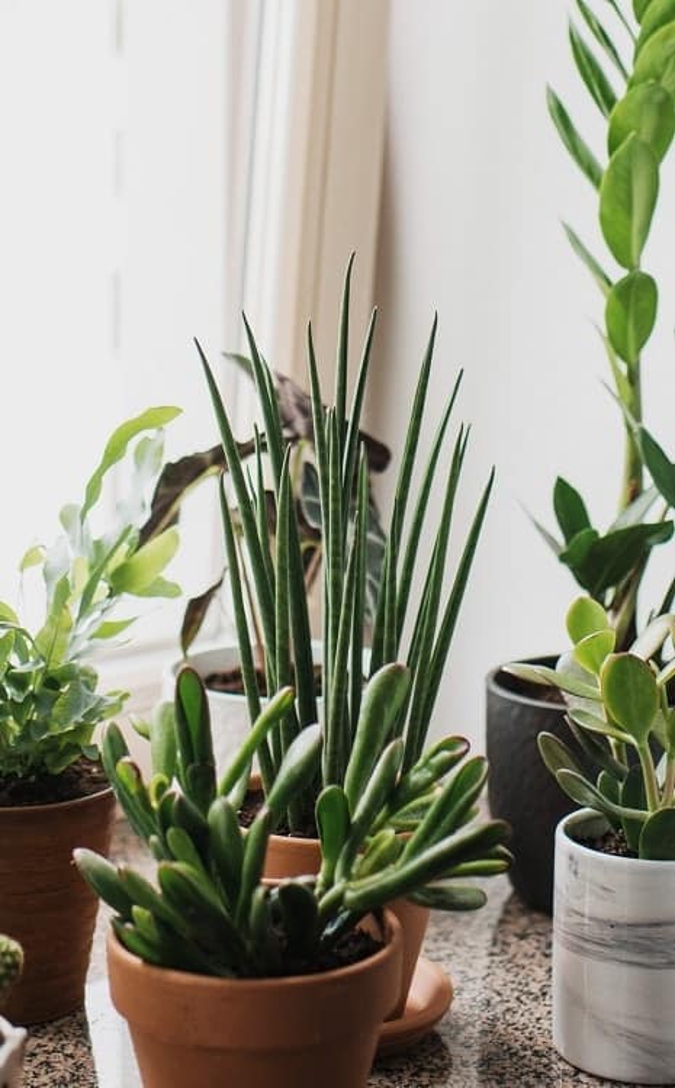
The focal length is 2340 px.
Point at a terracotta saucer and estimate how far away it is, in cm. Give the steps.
Position in the image: (418, 1008)
Opposite edges: (383, 1056), (443, 971)
Apparent span = √((443 - 383)² + (1056 - 971)²) = 104 px
Real span ≈ 5.1 cm
Distance = focal length · real span / apparent span = 2340 · 5.1 / 104 = 114.8 cm
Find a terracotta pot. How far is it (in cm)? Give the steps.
Position in the image: (311, 863)
Opposite edges: (270, 836), (418, 956)
Apparent span = √((418 - 270)² + (956 - 836)²) = 191 px
Real span ≈ 8.7 cm
Distance = focal length · real span / apparent span = 2340 · 8.7 / 191 = 106.6 cm
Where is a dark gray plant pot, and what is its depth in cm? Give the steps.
Position in the image: (524, 779)
Opposite edges: (510, 675), (539, 910)
Apparent span = √((539 - 510)² + (910 - 675)²) = 237 px
Real span ≈ 13.1 cm
Distance = focal length · real span / apparent span = 2340 · 13.1 / 237 = 129.3 cm
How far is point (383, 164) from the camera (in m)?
1.598
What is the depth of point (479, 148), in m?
1.535
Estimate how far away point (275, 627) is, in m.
1.119
